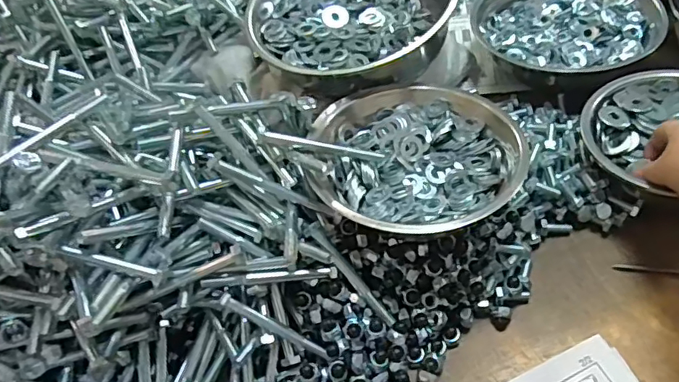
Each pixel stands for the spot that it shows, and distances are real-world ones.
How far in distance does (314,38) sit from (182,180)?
0.699 feet

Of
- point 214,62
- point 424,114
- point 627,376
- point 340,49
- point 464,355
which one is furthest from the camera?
point 214,62

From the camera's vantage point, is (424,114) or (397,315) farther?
(424,114)

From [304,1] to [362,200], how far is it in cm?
28.1

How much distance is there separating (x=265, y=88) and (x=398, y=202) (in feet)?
0.800

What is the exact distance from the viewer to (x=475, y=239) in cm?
45.4

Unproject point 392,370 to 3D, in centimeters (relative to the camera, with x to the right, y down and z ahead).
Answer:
(4.5, 14.7, 42.0)

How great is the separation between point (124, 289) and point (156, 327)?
64 mm

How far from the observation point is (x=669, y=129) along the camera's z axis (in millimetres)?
422

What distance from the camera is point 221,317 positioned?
46.2cm

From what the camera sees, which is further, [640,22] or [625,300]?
[640,22]

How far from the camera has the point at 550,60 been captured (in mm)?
597

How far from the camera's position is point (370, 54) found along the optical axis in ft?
1.823

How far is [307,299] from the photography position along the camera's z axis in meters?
0.446

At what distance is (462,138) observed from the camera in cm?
48.4

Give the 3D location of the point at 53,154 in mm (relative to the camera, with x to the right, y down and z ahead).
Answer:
(-212, -26, 441)

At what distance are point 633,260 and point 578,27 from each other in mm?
324

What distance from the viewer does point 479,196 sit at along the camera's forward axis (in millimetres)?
437

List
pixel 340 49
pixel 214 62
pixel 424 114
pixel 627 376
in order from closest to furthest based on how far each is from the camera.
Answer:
pixel 627 376 < pixel 424 114 < pixel 340 49 < pixel 214 62

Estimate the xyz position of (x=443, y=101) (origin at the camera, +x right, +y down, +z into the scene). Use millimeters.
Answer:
(102, -86, 506)

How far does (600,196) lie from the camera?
478 mm

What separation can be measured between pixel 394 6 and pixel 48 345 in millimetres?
463

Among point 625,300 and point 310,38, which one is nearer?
point 625,300
